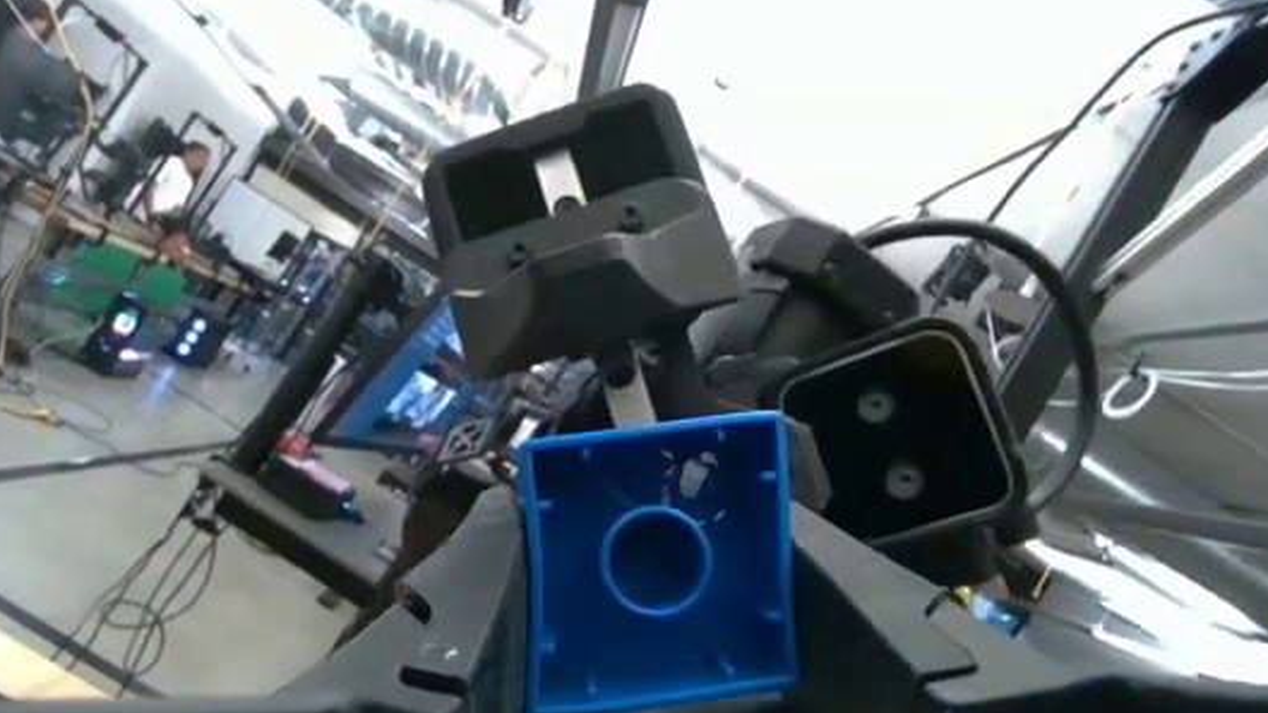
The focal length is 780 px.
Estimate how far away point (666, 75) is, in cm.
370.3
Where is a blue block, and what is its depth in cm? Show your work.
Location: (659, 562)
Edge pixels: (649, 427), (664, 705)
Apparent span = sqrt((664 - 649)^2 + (705 - 427)^2) = 278 px
Actual span: about 3.4 cm
Distance from the camera = focal length * actual span / apparent span = 780 * 3.4 / 278 = 9.5 cm
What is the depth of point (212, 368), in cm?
508.0
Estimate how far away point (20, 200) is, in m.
3.846
